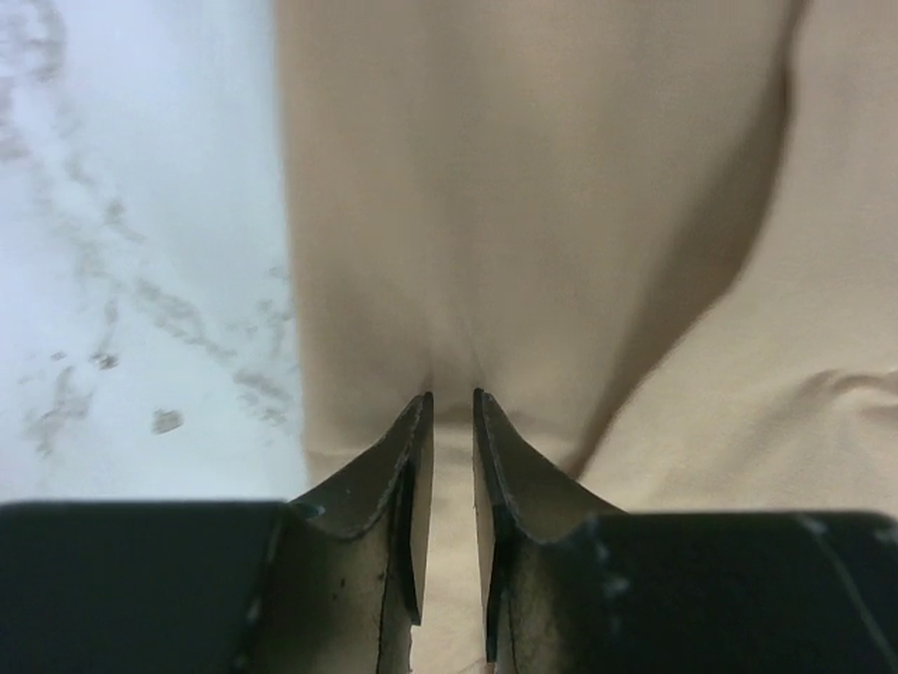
Input: I need the approach-axis distance from the fingertips to the tan cloth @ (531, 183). Measure in cm. Roughly is fine. Answer in a sentence.
Output: In the pointing direction, the distance still to close between the jaws and the tan cloth is 3 cm.
Input: In the left-right direction, how far is the tan cloth from the fingers in cm? Roughly is fine. Answer in a sentence.
Output: With respect to the gripper tips, the lateral displacement of the tan cloth is 2 cm to the right.
